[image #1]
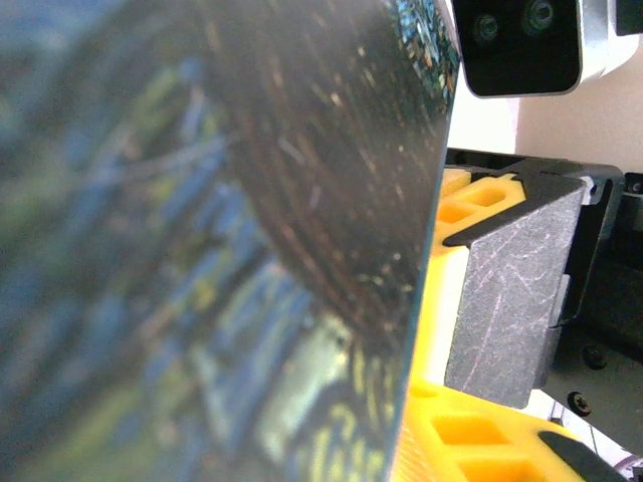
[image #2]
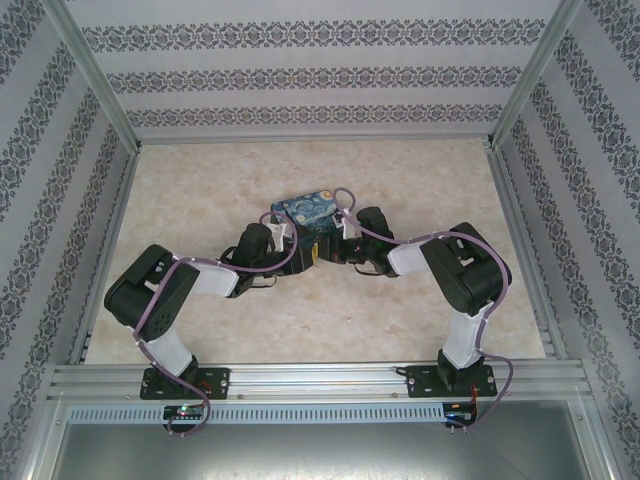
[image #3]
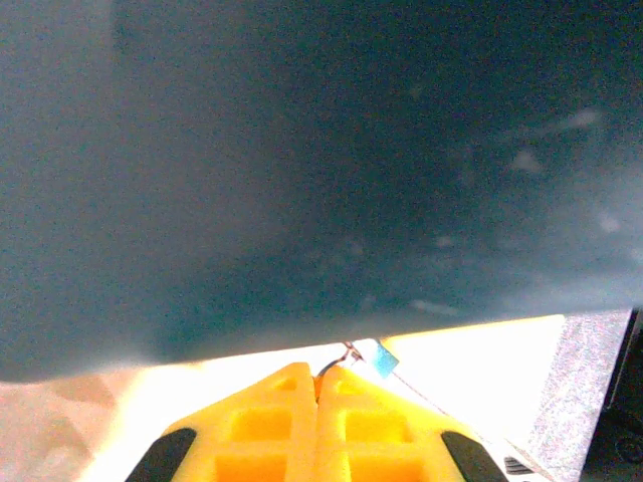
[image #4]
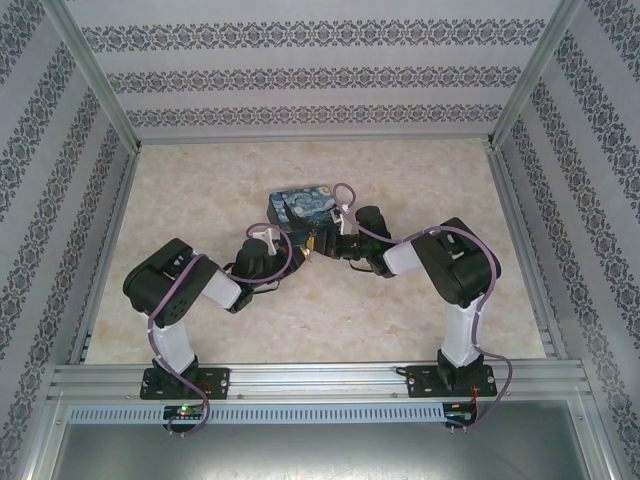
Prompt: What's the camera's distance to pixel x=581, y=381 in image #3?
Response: The depth is 9.4 centimetres.

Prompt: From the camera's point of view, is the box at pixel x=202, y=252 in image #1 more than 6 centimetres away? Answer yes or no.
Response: no

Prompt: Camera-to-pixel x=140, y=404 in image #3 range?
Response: About 9.5 centimetres from the camera.

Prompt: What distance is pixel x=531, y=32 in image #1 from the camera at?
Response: It's about 11.7 centimetres away.

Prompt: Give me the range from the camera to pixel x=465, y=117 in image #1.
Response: Estimated at 38.1 centimetres.

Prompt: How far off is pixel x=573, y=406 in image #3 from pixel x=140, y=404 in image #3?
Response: I'd say 10.5 centimetres.

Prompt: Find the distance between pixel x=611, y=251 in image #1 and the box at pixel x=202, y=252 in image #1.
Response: Around 11.2 centimetres.

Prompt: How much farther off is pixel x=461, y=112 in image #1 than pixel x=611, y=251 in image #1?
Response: Pixel x=461, y=112 in image #1 is farther by 26.7 centimetres.

